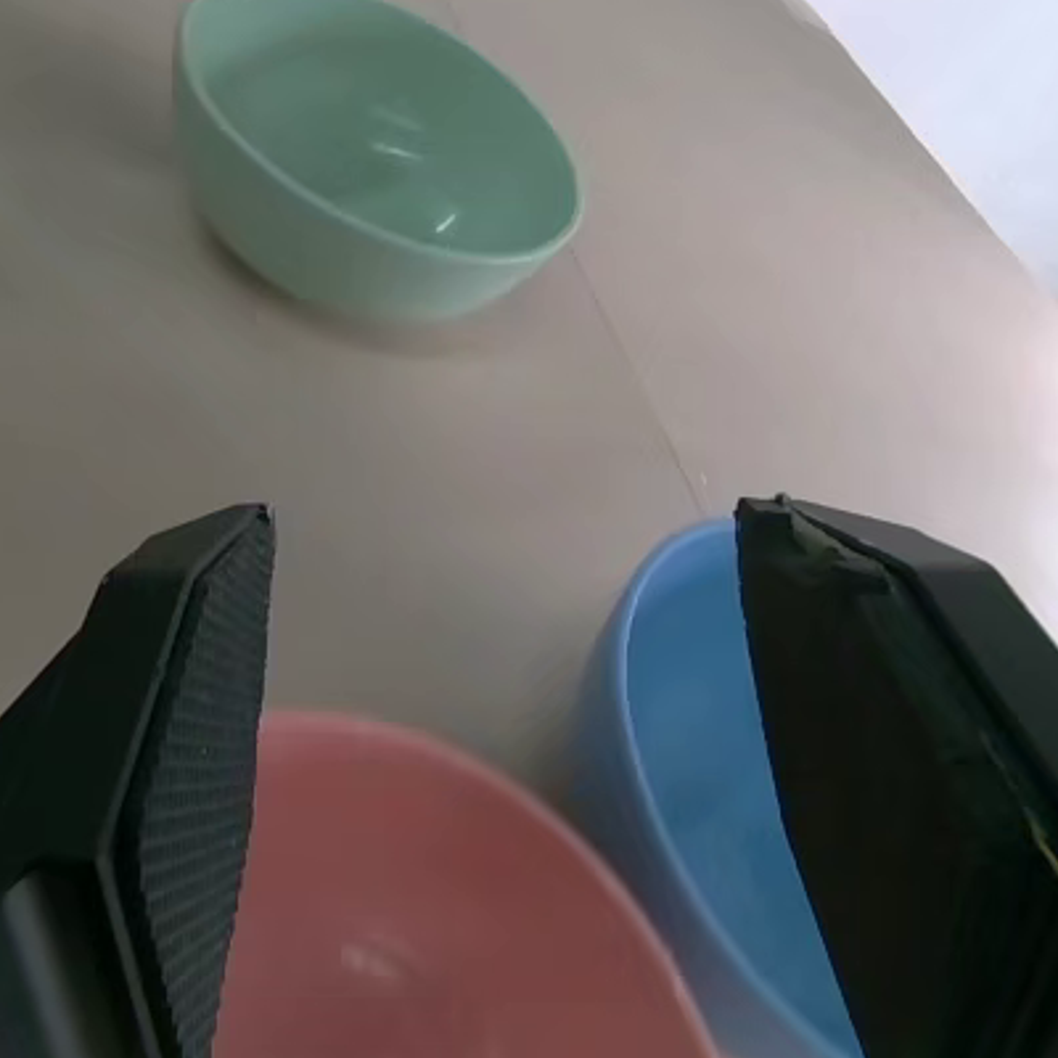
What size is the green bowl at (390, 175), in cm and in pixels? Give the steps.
True size ~ 11.4 cm
Edges: (175, 56), (547, 263)
Size in pixels = sqrt((547 - 175)**2 + (263 - 56)**2) = 426 px
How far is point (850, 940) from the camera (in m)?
0.074
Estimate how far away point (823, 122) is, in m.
0.683
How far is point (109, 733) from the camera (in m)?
0.064
